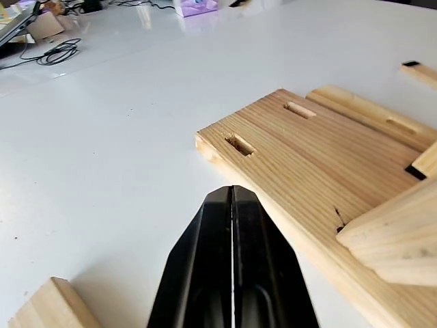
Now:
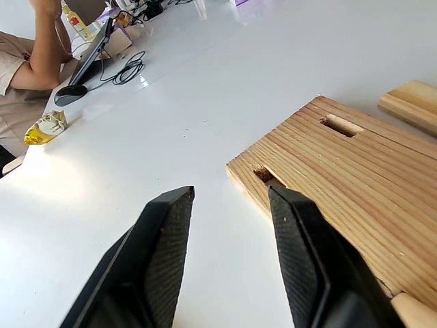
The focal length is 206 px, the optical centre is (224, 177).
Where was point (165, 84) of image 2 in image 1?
[106, 69]
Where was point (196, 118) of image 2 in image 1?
[145, 101]
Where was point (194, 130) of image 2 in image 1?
[143, 110]
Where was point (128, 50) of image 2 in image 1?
[58, 36]
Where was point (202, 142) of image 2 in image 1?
[152, 121]
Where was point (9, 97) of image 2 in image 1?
out of view
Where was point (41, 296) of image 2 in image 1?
out of view
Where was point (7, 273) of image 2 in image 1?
out of view
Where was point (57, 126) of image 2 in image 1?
out of view
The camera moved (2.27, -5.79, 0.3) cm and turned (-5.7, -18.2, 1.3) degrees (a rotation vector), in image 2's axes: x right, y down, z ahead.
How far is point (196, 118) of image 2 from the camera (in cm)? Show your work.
Same point in image 1: (145, 101)
Lens distortion: small
Without the rotation = (145, 101) rotated by (5.7, 18.2, -1.3) degrees = (210, 84)
Parallax in y = 84 - 118 = -34 px
Pixels from centre = 84 - 177 = -93 px
Depth = (focal length · move down - pixels from centre · move ahead) / parallax = (206 · (-5.79) - (-93) · 0.3) / (-34) = (-1192.74 - (-27.9)) / (-34) = -1164.84 / (-34) = 34.3 cm
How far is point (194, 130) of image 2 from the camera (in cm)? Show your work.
Same point in image 1: (143, 110)
Lens distortion: small
Without the rotation = (143, 110) rotated by (5.7, 18.2, -1.3) degrees = (209, 93)
Parallax in y = 93 - 130 = -37 px
Pixels from centre = 93 - 177 = -84 px
Depth = (focal length · move down - pixels from centre · move ahead) / parallax = (206 · (-5.79) - (-84) · 0.3) / (-37) = (-1192.74 - (-25.2)) / (-37) = -1167.54 / (-37) = 31.6 cm
